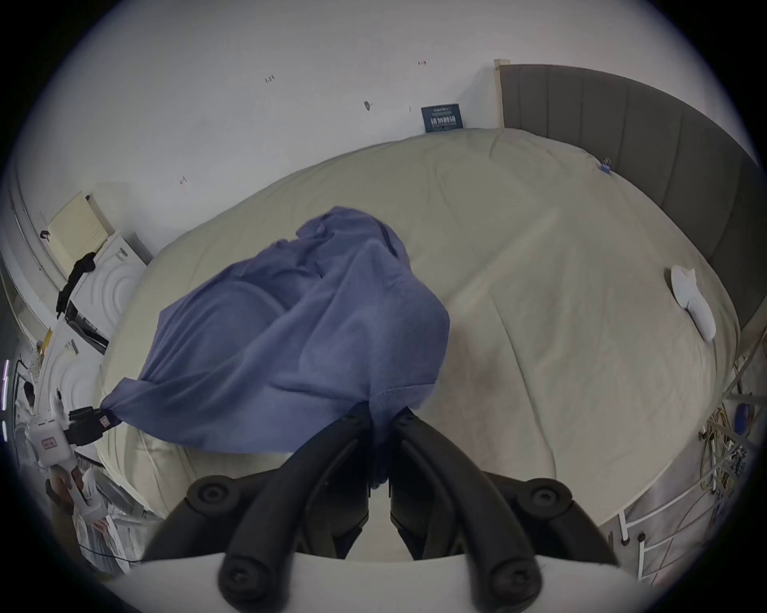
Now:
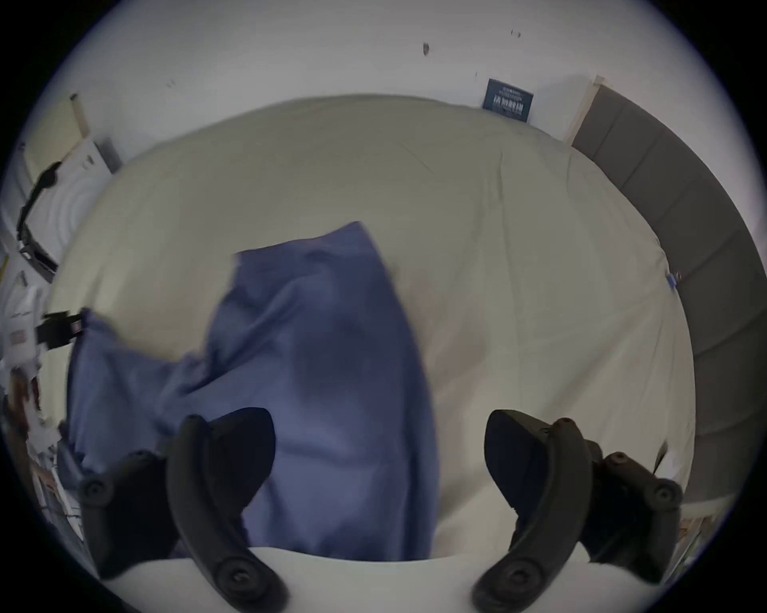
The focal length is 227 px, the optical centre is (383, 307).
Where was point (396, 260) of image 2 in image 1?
[383, 220]
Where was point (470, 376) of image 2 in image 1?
[432, 244]
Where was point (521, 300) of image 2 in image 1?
[454, 212]
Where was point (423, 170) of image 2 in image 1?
[389, 185]
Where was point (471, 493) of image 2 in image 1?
[459, 292]
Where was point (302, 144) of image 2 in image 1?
[318, 197]
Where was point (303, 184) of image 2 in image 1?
[327, 212]
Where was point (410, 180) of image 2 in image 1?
[383, 192]
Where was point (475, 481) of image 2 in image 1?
[457, 285]
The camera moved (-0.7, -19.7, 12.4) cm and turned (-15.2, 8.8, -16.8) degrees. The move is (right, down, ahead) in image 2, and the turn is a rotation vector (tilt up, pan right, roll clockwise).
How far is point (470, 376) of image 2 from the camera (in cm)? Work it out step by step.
Same point in image 1: (432, 244)
Lens distortion: small
With the camera's turn undone = (432, 244) rotated by (15.2, -8.8, 16.8) degrees = (427, 190)
Parallax in y = 190 - 376 = -186 px
Pixels from centre = 190 - 307 = -117 px
Depth = (focal length * move down - pixels from centre * move ahead) / parallax = (227 * (-19.7) - (-117) * 12.4) / (-186) = (-4471.9 - (-1450.8)) / (-186) = -3021.1 / (-186) = 16.2 cm
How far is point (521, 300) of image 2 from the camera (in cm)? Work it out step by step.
Same point in image 1: (454, 212)
Lens distortion: too large to triangulate
Depth by eye ≈ 17.9 cm
